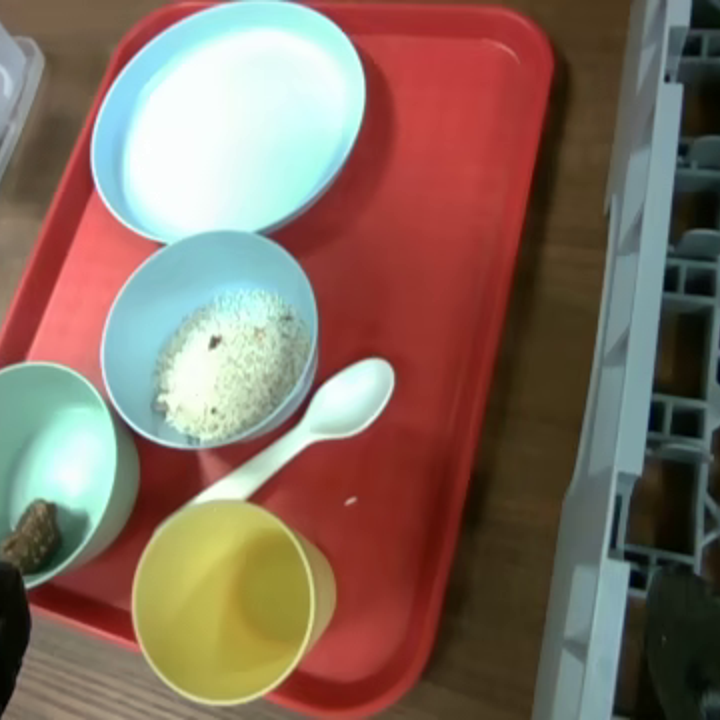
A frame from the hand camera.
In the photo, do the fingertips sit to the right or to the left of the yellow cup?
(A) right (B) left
A
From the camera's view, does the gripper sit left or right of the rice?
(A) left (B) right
B
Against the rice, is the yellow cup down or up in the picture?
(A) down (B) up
A
